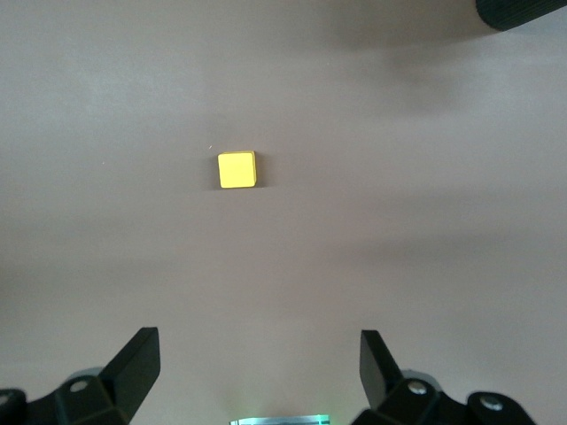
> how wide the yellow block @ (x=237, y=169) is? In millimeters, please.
I'd estimate 54 mm.
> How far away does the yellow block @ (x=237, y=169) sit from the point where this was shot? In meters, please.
Roughly 0.50 m.
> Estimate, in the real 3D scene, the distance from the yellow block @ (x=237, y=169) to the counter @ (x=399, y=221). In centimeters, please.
About 28 cm apart.
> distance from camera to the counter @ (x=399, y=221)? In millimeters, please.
The counter @ (x=399, y=221) sits about 573 mm away.
